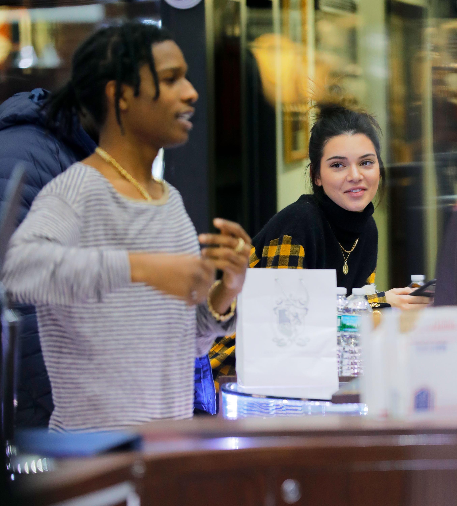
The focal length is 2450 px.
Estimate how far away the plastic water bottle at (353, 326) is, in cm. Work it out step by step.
Edges: (361, 287), (345, 376)
Actual span ≈ 18.7 cm
Span in pixels = √((361 - 345)² + (376 - 287)²) = 90 px
Distance = focal length · actual span / span in pixels = 2450 · 18.7 / 90 = 509.1 cm
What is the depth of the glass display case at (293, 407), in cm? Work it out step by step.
Edges: (221, 404), (365, 405)
Actual span ≈ 28.2 cm
Span in pixels = √((365 - 221)² + (405 - 404)²) = 144 px
Distance = focal length · actual span / span in pixels = 2450 · 28.2 / 144 = 479.8 cm
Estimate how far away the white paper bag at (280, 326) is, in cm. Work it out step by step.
Edges: (286, 268), (286, 396)
Actual span ≈ 25.2 cm
Span in pixels = 396 - 268 = 128 px
Distance = focal length · actual span / span in pixels = 2450 · 25.2 / 128 = 482.3 cm
